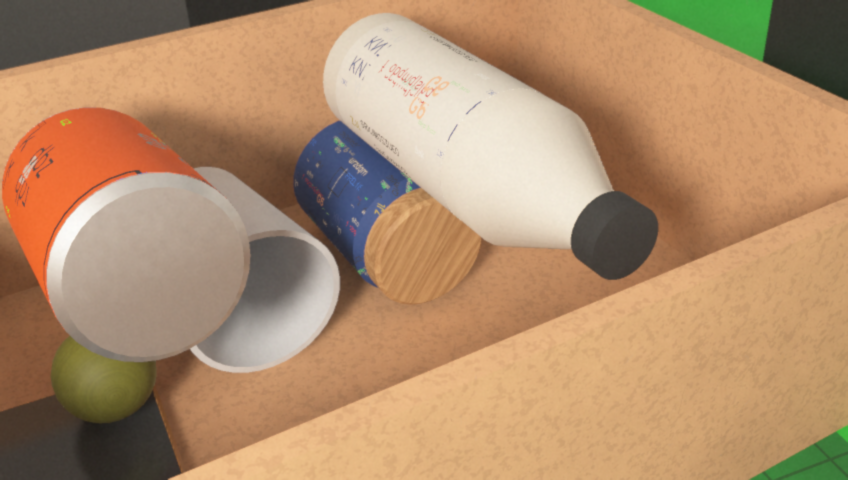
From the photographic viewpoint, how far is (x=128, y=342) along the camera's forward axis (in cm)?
34.5

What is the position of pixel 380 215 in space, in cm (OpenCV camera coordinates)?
(-2.1, -1.2, 45.0)

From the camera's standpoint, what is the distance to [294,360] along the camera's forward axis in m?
0.450

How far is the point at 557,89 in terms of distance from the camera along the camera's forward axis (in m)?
0.566

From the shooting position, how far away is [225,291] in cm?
35.9

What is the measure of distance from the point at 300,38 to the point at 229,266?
0.197 meters

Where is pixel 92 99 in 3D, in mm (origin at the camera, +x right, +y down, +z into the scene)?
(-165, -70, 471)

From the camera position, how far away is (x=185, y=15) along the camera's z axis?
328.5 cm

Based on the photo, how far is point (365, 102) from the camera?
1.428 feet

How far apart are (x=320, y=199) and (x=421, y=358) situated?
101 mm

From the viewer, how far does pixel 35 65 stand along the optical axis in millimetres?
456

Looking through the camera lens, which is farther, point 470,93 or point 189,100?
point 189,100

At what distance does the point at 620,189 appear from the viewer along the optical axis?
21.33 inches

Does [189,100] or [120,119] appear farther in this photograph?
[189,100]

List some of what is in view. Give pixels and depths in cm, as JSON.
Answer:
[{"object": "can", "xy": [123, 235], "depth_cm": 33.1}, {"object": "ball", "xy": [99, 383], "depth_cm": 38.3}]

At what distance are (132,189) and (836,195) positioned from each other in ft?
0.949

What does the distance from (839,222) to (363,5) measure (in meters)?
0.292

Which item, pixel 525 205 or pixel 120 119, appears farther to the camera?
pixel 120 119
